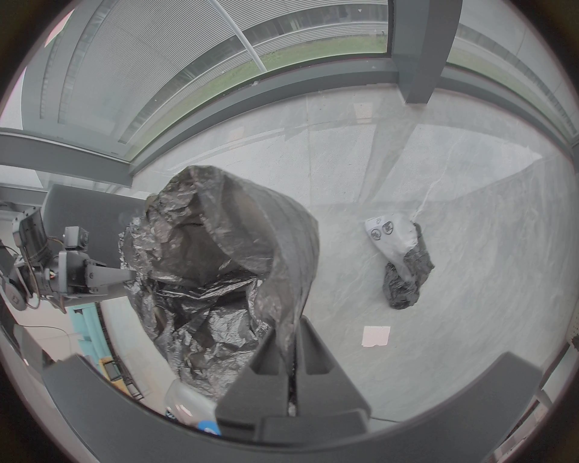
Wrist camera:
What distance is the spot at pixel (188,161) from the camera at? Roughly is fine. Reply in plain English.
50 centimetres, roughly.
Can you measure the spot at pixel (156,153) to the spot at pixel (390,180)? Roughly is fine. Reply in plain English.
About 94 centimetres.
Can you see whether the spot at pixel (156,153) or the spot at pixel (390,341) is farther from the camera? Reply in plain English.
My answer is the spot at pixel (156,153).
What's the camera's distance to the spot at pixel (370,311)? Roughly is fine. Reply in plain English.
The depth is 30 centimetres.
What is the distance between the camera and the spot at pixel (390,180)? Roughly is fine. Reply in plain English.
It's roughly 29 centimetres from the lens.
